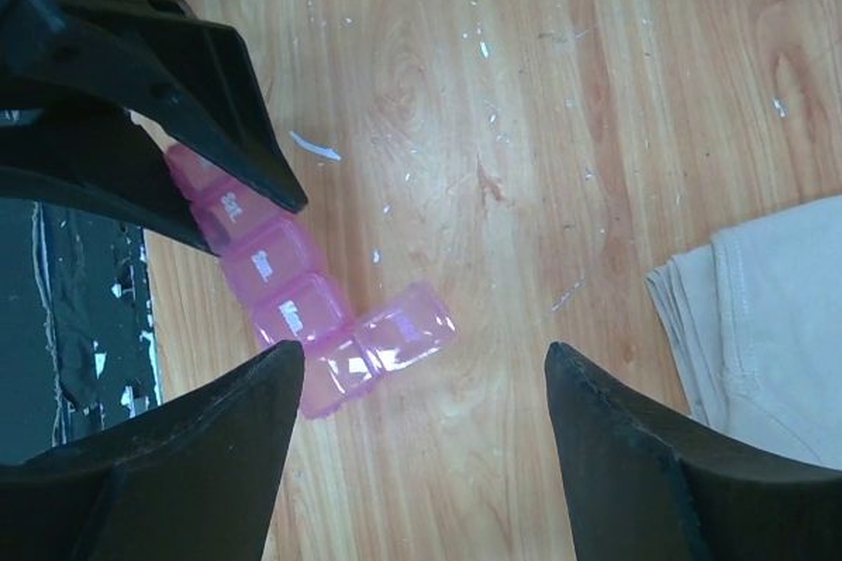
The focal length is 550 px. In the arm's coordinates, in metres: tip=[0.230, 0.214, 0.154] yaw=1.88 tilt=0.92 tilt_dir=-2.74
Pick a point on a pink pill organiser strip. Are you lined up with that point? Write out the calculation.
Pink pill organiser strip: pixel (271, 257)
Spot straight below the gripper: (466, 335)
Gap right in the picture ≈ -0.081 m
Gap up in the picture ≈ 0.036 m
Picture right, in the arm's axes = (cos(yaw), sin(yaw)) = (cos(1.88), sin(1.88)) = (-0.304, 0.953)
Picture up, in the arm's axes = (-sin(yaw), cos(yaw)) = (-0.953, -0.304)
Move = gap right × picture right + gap up × picture up = -0.081 × (-0.304, 0.953) + 0.036 × (-0.953, -0.304) = (-0.010, -0.088) m
Goal = tip + move = (0.230, 0.214) + (-0.010, -0.088) = (0.220, 0.126) m
Distance to move = √((-0.010)² + (-0.088)²) = 0.089 m
Lined up (within 0.02 m)? 0.089 ≥ 0.02, so no
